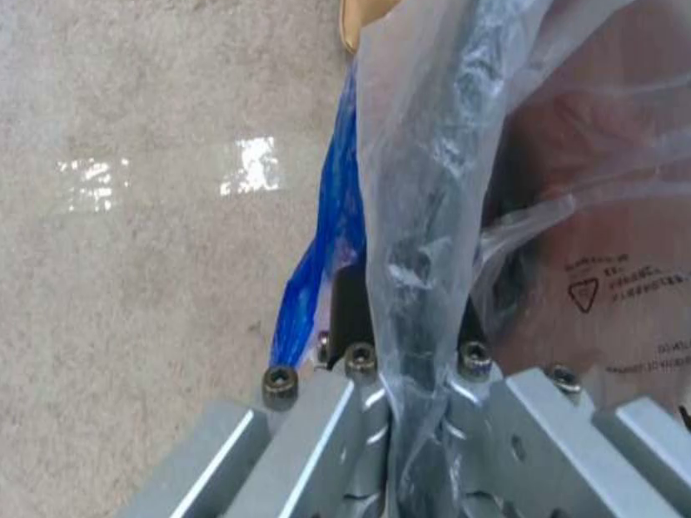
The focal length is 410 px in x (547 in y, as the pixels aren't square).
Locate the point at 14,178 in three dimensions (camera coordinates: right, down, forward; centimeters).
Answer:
(-35.0, -6.4, 43.0)

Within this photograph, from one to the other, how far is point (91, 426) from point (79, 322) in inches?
3.22

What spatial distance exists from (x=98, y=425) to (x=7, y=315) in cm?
12.9

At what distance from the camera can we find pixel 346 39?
0.424 meters

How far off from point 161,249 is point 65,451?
18.3cm

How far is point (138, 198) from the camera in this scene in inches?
17.04

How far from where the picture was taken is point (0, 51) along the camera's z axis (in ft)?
1.434

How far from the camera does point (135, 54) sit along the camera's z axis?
43.9cm

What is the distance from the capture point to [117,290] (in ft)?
1.399

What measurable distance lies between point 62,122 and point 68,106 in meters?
0.015

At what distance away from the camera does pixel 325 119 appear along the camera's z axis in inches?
17.42

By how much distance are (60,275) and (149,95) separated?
17.1cm

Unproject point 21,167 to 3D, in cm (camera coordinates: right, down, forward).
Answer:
(-34.4, -7.3, 43.1)

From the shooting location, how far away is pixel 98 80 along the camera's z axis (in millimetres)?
437

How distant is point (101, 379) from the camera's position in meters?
0.421

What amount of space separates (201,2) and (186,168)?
138mm

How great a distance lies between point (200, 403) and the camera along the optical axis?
0.421 m

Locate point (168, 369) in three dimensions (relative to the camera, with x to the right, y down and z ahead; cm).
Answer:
(-18.4, 8.6, 42.3)
